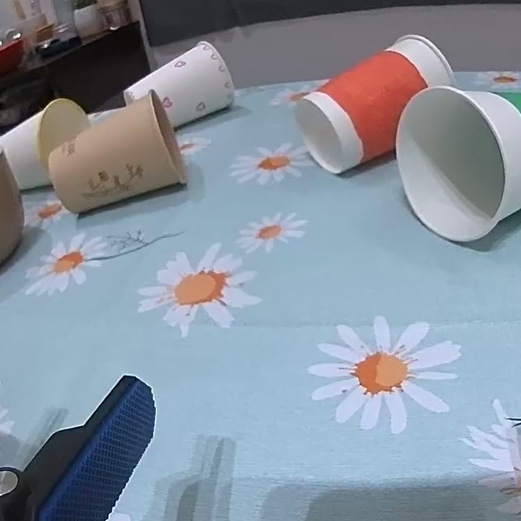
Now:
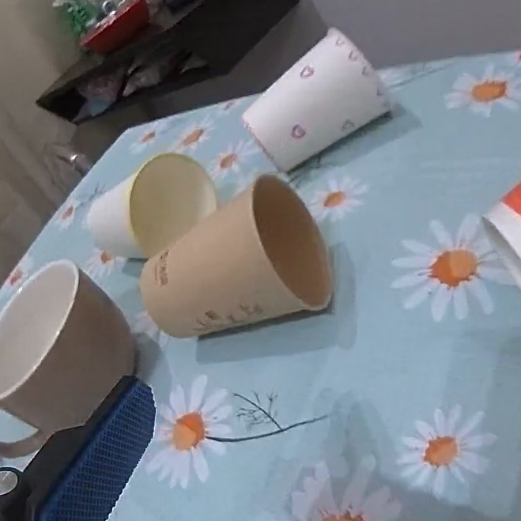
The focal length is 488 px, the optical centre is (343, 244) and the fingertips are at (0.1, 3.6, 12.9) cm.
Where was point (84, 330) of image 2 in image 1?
out of view
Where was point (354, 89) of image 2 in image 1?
[211, 80]
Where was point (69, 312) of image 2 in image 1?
out of view
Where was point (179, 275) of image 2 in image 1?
[85, 147]
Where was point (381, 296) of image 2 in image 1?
[222, 179]
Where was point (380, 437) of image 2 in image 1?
[224, 234]
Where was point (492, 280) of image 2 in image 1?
[300, 166]
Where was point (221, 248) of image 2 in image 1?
[123, 126]
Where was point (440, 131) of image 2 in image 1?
[266, 114]
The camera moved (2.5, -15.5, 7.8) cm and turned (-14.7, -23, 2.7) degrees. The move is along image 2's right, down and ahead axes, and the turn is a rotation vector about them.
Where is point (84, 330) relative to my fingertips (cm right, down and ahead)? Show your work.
Same point in image 1: out of view, so can't triangulate
Depth ≈ 22.8 cm
Right of the camera ≈ -13.6 cm
Down from the camera ≈ 4.6 cm
From the fingertips = (right, down, depth) - fingertips = (-13.6, 4.6, 22.8) - (0.1, 3.6, 12.9) = (-13.7, 1.0, 9.9) cm
Between the fingers? no
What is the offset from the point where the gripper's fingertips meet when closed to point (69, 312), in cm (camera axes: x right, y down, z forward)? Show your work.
Same point in image 1: out of view, so can't triangulate
Depth ≈ 22.1 cm
Right of the camera ≈ -14.1 cm
Down from the camera ≈ 3.5 cm
From the fingertips = (right, down, depth) - fingertips = (-14.1, 3.5, 22.1) - (0.1, 3.6, 12.9) = (-14.2, -0.1, 9.2) cm
Between the fingers? no
